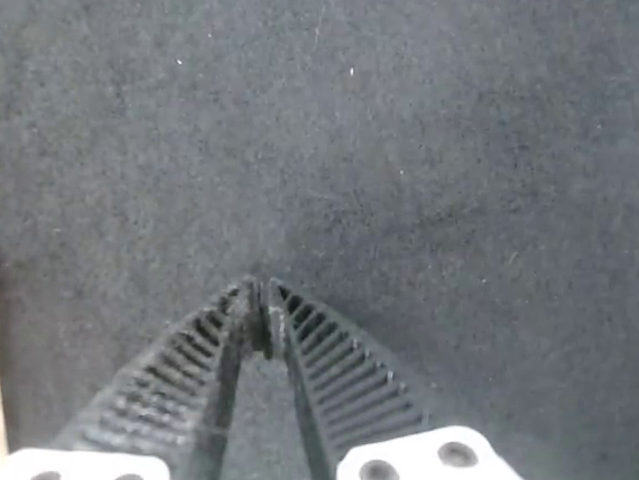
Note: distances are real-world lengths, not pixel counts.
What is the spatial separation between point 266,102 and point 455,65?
0.054 m

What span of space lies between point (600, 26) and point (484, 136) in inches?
1.75

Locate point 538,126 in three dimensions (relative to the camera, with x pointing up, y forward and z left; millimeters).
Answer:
(32, 144, -61)

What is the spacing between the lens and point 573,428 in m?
0.149

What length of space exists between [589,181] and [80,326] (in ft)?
0.487

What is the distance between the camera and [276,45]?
0.142 m

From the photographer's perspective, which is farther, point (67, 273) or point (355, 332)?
point (67, 273)

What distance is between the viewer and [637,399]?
15.0cm

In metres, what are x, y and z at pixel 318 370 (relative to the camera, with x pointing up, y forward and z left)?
(-0.025, 0.097, 0.000)

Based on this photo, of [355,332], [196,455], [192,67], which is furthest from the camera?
[192,67]

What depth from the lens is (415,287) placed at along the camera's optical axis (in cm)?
14.5

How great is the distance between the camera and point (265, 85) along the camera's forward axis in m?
0.142

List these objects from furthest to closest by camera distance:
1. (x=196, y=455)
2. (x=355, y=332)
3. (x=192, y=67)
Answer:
(x=192, y=67), (x=355, y=332), (x=196, y=455)

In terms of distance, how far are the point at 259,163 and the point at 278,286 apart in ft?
0.127

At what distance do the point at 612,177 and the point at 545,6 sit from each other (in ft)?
0.169

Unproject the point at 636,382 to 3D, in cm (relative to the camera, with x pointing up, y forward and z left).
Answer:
(-4.1, 15.0, -9.0)

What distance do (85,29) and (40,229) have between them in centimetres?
5.8

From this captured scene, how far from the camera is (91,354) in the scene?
0.143m

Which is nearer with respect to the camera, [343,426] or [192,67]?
[343,426]

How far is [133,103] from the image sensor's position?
14.1 centimetres

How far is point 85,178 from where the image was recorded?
141 millimetres

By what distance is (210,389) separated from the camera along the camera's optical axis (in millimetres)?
91
